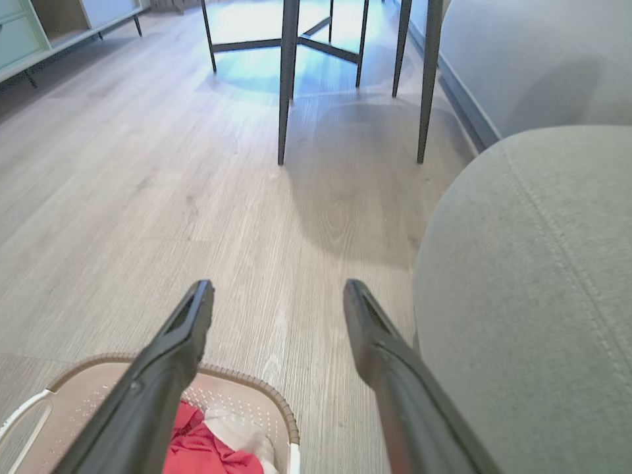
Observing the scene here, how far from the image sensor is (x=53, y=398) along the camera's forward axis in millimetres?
330

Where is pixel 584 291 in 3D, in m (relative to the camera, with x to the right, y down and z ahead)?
(0.169, 0.034, 0.225)

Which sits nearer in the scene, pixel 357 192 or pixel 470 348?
pixel 470 348

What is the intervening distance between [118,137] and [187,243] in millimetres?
676

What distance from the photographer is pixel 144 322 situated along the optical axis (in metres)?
0.566

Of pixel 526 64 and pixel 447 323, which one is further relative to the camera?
pixel 526 64

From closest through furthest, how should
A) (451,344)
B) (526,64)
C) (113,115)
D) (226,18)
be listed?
(451,344), (526,64), (113,115), (226,18)

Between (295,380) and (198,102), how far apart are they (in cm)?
117.9

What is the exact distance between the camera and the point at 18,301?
59.3cm

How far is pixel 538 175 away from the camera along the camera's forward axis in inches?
11.77

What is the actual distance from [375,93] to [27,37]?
1.531 metres

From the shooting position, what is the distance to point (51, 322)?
560 mm

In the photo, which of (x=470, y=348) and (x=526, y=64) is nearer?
(x=470, y=348)

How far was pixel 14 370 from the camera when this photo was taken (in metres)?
0.491

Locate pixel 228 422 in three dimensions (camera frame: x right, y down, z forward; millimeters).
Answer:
(-108, 232, 396)

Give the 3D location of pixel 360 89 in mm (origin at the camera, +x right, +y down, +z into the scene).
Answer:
(170, -573, 1293)

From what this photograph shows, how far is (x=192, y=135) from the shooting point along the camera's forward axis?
1.070m

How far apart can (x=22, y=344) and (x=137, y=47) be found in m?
2.073

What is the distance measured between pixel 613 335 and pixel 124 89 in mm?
1787

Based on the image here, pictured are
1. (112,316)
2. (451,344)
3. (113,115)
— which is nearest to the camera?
(451,344)

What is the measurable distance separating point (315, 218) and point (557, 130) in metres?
0.487

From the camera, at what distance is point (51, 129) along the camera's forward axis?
3.795 ft

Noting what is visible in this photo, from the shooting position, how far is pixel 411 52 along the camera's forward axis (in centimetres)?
155.9
